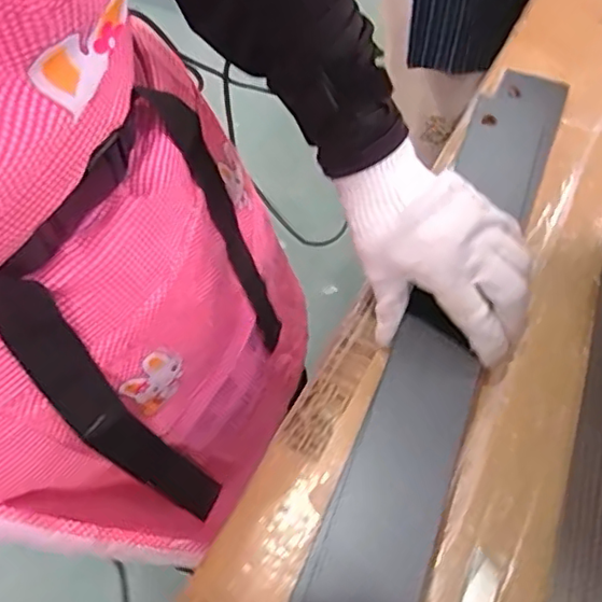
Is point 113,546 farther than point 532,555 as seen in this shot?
Yes

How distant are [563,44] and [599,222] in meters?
0.221

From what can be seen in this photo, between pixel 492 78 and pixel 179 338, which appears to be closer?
pixel 179 338

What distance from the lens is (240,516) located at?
405 millimetres

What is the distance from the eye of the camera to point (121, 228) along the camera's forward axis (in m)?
0.349

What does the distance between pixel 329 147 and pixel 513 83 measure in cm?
25.4

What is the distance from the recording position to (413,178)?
15.67 inches

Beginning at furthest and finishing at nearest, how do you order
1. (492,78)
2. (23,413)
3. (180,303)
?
1. (492,78)
2. (180,303)
3. (23,413)

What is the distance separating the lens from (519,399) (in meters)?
0.422

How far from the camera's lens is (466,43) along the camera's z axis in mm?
1009

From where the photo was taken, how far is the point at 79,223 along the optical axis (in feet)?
1.140

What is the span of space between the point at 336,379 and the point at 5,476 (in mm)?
206

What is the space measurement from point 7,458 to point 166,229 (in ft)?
0.516

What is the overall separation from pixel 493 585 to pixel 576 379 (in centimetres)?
14.8

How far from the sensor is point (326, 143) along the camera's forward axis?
1.300ft

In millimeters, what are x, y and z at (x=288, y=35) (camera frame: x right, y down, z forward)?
(-6, -155, 357)

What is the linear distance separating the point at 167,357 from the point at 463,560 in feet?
0.736

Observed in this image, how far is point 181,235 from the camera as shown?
39.1 centimetres

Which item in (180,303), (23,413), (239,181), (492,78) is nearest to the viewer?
(23,413)

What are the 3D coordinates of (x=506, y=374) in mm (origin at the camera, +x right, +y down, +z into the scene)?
(147, 51, 433)

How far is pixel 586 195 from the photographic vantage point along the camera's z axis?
499 millimetres

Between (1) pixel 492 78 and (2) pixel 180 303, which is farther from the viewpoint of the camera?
(1) pixel 492 78

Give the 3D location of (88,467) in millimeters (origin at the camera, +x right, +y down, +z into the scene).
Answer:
(-135, 107, 439)
